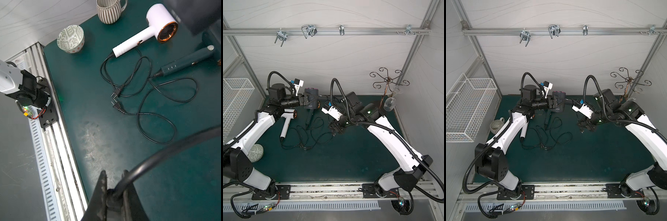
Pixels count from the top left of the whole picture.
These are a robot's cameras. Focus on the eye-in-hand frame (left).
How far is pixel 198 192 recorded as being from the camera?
1.075ft

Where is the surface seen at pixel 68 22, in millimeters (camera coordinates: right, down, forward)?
(-203, -402, 598)

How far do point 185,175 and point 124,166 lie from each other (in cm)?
16.8

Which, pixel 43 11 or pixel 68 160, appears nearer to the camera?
pixel 68 160

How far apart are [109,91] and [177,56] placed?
0.905 feet

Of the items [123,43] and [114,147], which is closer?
[114,147]

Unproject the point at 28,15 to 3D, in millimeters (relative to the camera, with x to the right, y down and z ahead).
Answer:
(-343, -371, 518)

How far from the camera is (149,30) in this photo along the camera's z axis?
0.450m

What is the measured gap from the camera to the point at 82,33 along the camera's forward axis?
0.511 metres

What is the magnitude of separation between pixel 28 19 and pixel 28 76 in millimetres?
326

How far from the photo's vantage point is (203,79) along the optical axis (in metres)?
0.403

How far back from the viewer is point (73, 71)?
1.761 feet

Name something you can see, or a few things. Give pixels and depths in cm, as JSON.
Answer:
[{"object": "white hair dryer", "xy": [148, 32], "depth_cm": 45.1}]

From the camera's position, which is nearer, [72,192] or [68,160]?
[72,192]

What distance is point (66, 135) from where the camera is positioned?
459 mm

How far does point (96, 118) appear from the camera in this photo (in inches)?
17.75

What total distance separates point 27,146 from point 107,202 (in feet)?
1.676

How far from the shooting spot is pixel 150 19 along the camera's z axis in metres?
0.451
